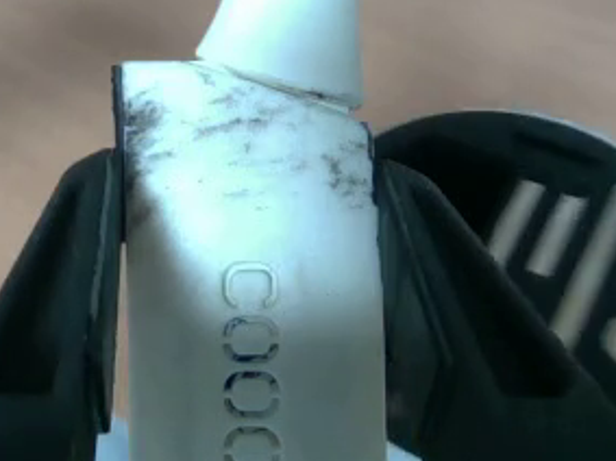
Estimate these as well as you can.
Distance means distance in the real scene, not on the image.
the spot at 9,331 ↔ the spot at 564,270 distance ... 22.2 centimeters
nearer item, the spot at 564,270 vs the spot at 506,70 ... the spot at 564,270
less depth (the spot at 519,122 vs the spot at 159,225) ... the spot at 159,225
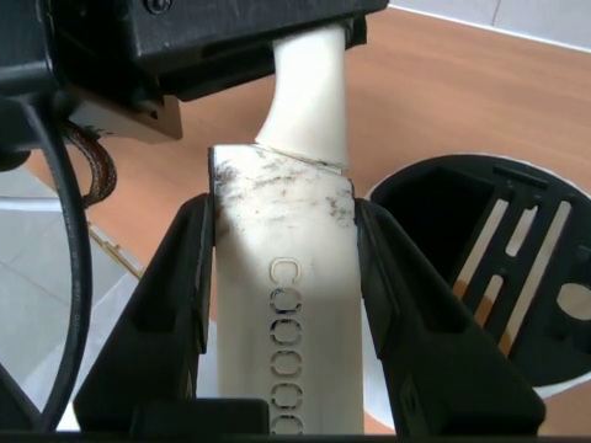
the spot at 291,100 ↔ the spot at 48,145 distance ... 7.6 centimeters
nearer item, the spot at 168,150 vs the spot at 578,310 ... the spot at 578,310
less depth (the spot at 291,100 vs the spot at 429,375) ... the spot at 429,375
